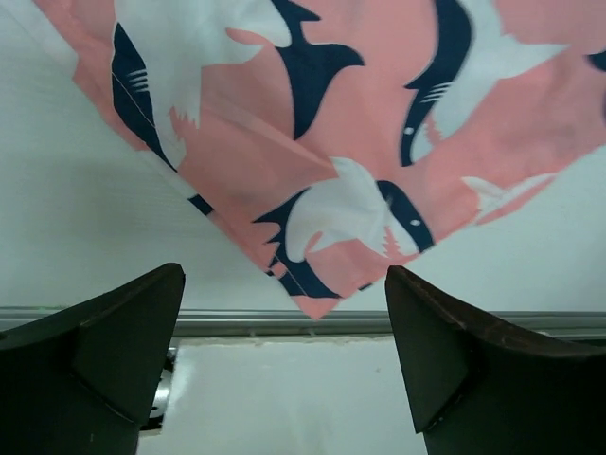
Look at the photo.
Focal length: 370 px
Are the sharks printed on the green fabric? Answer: No, the fabric is pink.
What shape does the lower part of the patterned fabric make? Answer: It narrows downward to a blunt point, roughly like a triangle.
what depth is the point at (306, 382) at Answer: around 33.4 cm
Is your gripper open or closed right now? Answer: It's open.
